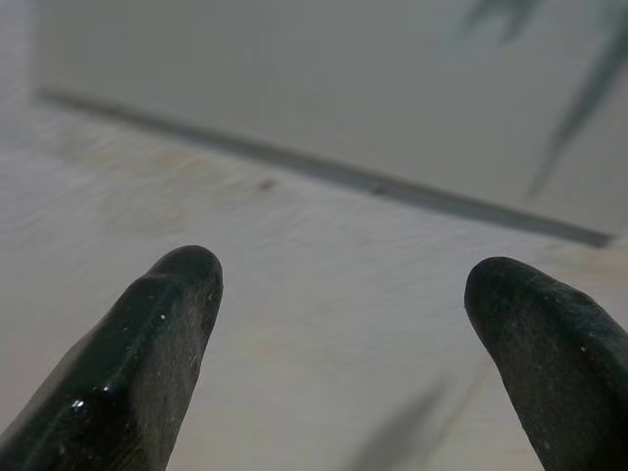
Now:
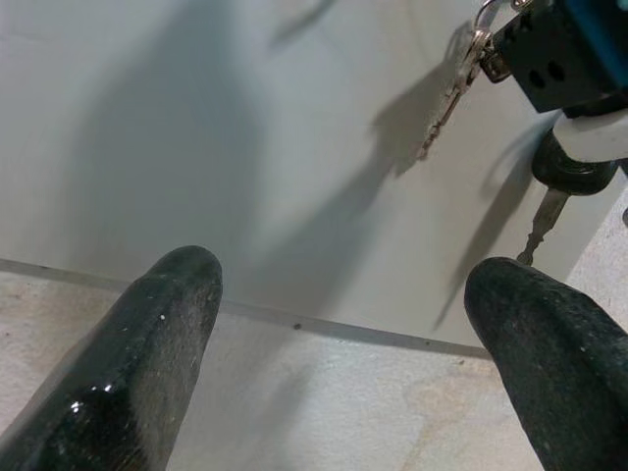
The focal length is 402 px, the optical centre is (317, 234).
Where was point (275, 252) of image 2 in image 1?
[359, 93]
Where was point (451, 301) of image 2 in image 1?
[552, 167]
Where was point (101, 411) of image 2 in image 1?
on the gripper
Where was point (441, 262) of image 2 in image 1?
[545, 113]
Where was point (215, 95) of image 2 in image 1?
out of view
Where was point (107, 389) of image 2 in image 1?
on the gripper
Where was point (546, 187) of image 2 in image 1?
out of view
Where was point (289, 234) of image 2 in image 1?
[375, 69]
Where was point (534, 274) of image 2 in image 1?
on the gripper
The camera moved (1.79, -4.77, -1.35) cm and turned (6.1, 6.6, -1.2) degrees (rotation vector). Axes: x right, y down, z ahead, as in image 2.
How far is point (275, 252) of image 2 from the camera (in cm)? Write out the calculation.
Same point in image 1: (359, 93)
Lens distortion: small
Without the rotation = (359, 93) rotated by (-6.1, -6.6, 1.2) degrees = (314, 141)
Disparity in y = 141 - 252 = -111 px
Pixels from centre = 141 - 234 = -93 px
Depth = (focal length × move down - pixels from centre × move ahead) / disparity = (402 × (-4.77) - (-93) × (-1.35)) / (-111) = (-1917.54 - 125.55) / (-111) = -2043.09 / (-111) = 18.4 cm
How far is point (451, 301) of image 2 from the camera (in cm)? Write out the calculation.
Same point in image 1: (552, 167)
Lens distortion: small
Without the rotation = (552, 167) rotated by (-6.1, -6.6, 1.2) degrees = (492, 217)
Disparity in y = 217 - 301 = -84 px
Pixels from centre = 217 - 234 = -17 px
Depth = (focal length × move down - pixels from centre × move ahead) / disparity = (402 × (-4.77) - (-17) × (-1.35)) / (-84) = (-1917.54 - 22.95) / (-84) = -1940.49 / (-84) = 23.1 cm
